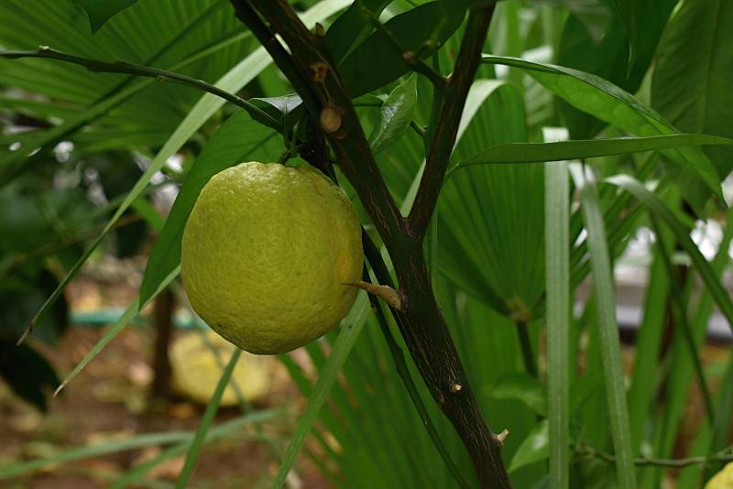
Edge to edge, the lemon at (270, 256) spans 8.6 cm.
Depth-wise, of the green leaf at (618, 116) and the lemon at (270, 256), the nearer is the lemon.
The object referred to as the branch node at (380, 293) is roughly 2.9 cm long.
